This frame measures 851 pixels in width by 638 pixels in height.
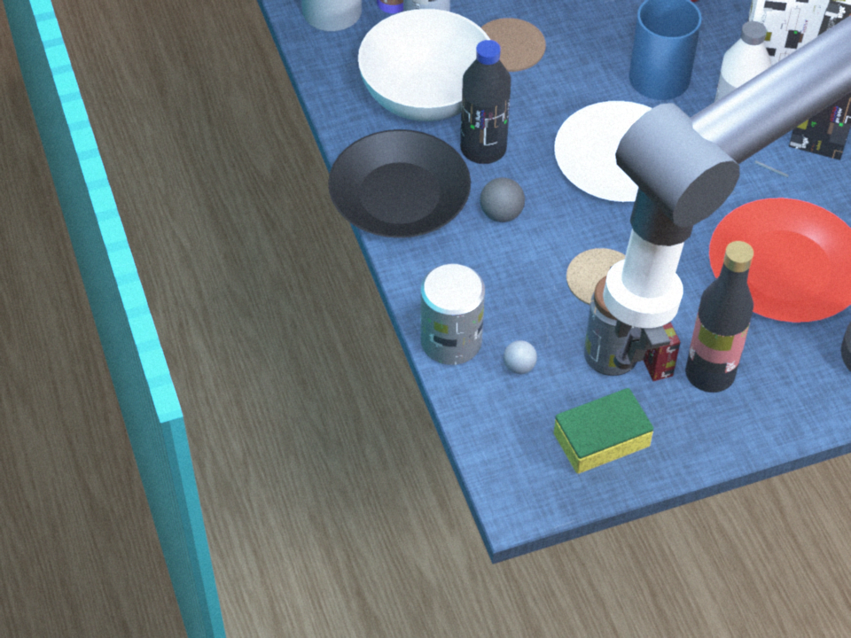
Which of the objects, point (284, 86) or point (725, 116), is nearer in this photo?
point (725, 116)

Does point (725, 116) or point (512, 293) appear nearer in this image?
point (725, 116)

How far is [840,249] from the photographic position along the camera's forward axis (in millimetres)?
2179

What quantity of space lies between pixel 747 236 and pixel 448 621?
0.858 metres

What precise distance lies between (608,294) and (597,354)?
0.464m

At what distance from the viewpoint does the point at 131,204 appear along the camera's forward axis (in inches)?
126.24

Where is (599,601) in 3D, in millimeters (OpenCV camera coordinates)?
(273, 443, 2736)

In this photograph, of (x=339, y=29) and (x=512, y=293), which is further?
(x=339, y=29)

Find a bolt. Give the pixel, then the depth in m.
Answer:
[623,353], 1.658 m

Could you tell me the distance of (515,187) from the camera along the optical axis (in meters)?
2.181

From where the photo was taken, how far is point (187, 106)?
3.350 metres

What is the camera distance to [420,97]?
7.664 feet

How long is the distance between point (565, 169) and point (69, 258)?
3.983 ft

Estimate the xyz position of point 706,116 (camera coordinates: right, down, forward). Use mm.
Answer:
(238, -171, 1476)

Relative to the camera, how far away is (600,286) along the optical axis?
78.61 inches

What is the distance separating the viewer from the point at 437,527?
2811 millimetres

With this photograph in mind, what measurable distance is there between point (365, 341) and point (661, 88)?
89.0 cm

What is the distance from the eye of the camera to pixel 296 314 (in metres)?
3.061

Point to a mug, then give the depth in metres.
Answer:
(664, 48), 2.264 metres
